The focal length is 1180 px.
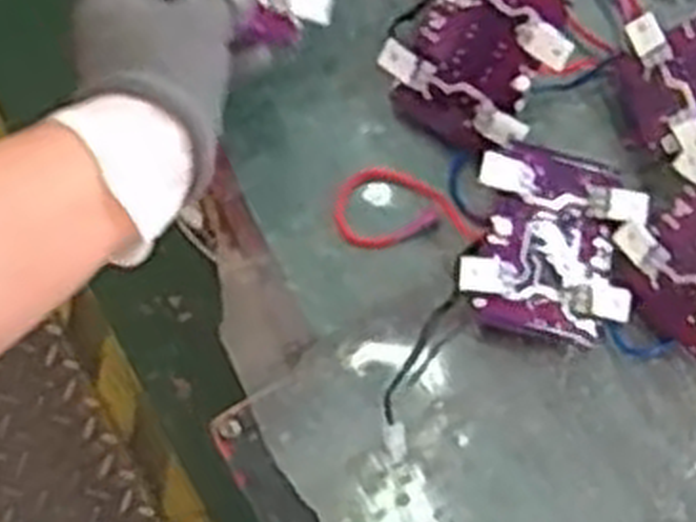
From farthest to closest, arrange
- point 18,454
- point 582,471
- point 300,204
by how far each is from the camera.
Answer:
point 18,454
point 300,204
point 582,471

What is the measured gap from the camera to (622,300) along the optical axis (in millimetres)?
579

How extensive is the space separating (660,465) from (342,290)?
0.190m

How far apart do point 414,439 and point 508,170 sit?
0.472ft

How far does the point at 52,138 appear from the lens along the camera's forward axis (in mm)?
507

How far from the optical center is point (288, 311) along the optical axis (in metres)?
0.637

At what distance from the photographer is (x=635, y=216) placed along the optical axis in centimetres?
58.9

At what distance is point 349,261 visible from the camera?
0.639m

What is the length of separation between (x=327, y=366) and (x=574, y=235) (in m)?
0.144

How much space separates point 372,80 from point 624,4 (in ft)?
0.482

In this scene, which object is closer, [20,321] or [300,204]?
[20,321]

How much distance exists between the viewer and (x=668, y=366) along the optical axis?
0.599 m

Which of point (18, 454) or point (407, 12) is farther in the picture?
point (18, 454)

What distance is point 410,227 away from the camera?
633 millimetres

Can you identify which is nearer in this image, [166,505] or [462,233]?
[462,233]

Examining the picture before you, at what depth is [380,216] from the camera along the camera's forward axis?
0.638 meters

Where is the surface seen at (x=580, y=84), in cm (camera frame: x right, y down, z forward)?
(13.0, -9.9, 65.8)

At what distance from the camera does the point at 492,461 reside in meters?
0.596

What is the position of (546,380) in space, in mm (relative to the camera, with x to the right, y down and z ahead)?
(102, 61, 601)

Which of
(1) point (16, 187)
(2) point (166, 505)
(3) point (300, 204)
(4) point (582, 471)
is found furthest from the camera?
(2) point (166, 505)

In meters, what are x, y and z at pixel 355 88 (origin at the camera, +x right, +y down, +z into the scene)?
(0.005, -0.095, 0.666)

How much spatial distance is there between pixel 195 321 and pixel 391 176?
2.736ft

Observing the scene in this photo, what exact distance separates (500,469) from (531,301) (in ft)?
0.287
